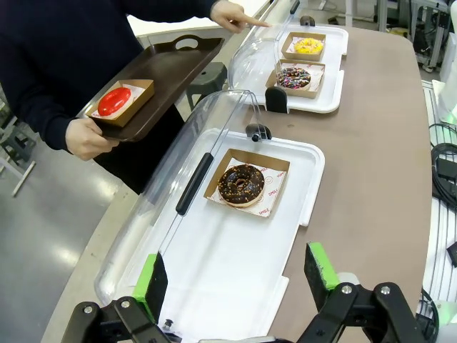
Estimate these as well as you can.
grip width for the chocolate donut @ (240, 186) ... 9.2 cm.
which nearer the red donut @ (111, 103) vs the yellow donut @ (308, 46) ... The red donut.
distance from camera to the white tray @ (226, 254) ... 46.8 cm.
